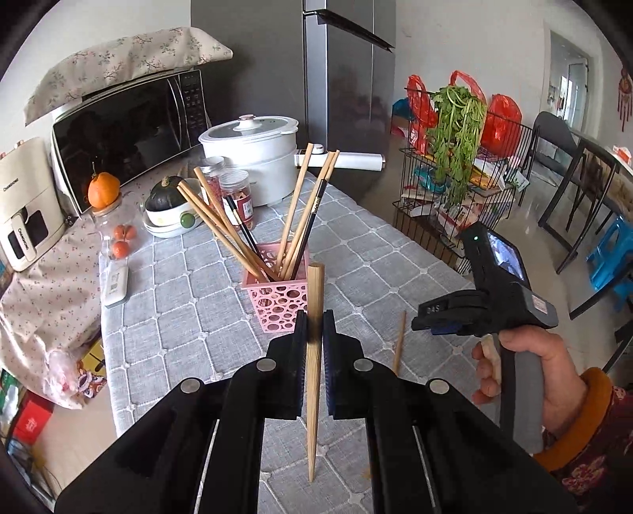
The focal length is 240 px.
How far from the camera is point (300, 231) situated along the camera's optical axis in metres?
0.29

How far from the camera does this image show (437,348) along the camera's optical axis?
285 mm

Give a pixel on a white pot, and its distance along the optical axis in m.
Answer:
(257,158), 0.460 m

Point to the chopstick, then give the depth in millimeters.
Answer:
(315, 356), 119 millimeters

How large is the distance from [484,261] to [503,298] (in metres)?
0.04

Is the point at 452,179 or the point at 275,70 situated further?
the point at 275,70

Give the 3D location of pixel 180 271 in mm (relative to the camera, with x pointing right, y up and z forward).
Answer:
(-251, -25, 403)

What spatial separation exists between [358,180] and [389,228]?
61.0 centimetres

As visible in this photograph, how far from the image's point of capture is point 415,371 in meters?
0.27

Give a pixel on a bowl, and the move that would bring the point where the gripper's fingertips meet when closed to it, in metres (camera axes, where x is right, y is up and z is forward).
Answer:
[170, 218], offset (-0.300, 0.118, 0.304)

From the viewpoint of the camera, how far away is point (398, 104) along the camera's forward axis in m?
2.12

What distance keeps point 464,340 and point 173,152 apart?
79.5 centimetres

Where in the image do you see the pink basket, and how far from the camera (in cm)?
(279, 295), 27.1 cm

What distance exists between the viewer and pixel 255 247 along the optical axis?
0.30 meters

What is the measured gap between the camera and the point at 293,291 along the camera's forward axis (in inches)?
10.61

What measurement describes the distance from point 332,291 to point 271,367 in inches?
12.05

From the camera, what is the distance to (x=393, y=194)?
126.9cm

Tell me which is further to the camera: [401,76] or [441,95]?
[401,76]

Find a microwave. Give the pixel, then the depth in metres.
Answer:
(131,131), 0.412 metres

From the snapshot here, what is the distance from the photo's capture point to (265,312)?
0.29 metres

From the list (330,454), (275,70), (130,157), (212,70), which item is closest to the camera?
(330,454)

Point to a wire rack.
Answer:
(467, 198)

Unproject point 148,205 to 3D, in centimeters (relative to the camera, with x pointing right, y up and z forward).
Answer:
(-37.5, 11.9, 44.2)
